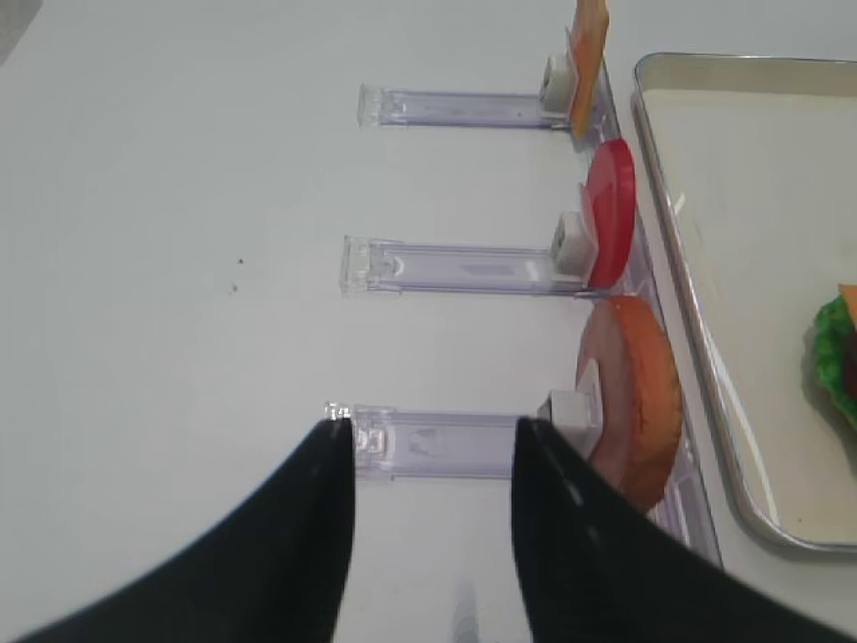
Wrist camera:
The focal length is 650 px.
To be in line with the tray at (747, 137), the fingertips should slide 23.3 cm to the right.
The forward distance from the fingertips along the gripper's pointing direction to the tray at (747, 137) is 38.3 cm.
